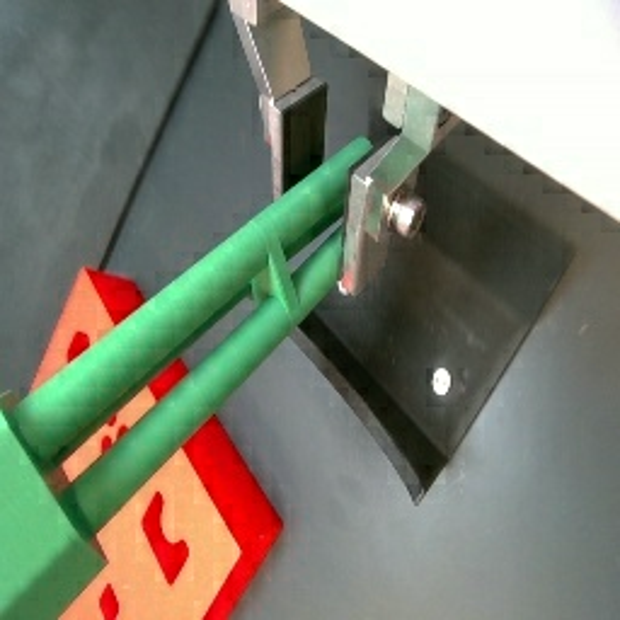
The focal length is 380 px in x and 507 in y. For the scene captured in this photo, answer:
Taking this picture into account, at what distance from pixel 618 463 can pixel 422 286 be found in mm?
115

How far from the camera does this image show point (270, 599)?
26.5 cm

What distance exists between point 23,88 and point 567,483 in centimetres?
45.4

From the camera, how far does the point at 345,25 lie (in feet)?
0.26

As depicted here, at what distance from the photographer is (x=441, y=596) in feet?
0.70

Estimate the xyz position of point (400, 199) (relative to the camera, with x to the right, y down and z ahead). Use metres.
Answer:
(0.032, -0.027, 0.122)

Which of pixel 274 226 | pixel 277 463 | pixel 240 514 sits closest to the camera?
pixel 274 226

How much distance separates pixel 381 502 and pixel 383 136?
0.17 m

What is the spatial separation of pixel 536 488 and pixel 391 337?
9.7 cm

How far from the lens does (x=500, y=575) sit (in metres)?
0.20

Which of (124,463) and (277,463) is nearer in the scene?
(124,463)

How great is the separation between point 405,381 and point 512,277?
72 millimetres

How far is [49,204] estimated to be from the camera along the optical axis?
0.36 meters

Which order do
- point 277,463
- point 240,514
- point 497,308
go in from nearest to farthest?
1. point 497,308
2. point 240,514
3. point 277,463

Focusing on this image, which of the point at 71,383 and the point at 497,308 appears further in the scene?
the point at 497,308

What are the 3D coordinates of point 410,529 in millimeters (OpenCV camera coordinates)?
(65, 97, 226)

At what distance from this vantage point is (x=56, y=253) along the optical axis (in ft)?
1.22

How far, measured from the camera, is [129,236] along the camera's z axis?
14.72 inches

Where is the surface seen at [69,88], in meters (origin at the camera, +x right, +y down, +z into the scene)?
(-0.208, -0.150, 0.333)

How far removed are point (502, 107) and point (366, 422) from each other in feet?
0.45

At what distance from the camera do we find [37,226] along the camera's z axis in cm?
36.0

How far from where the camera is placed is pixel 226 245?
12.6 centimetres
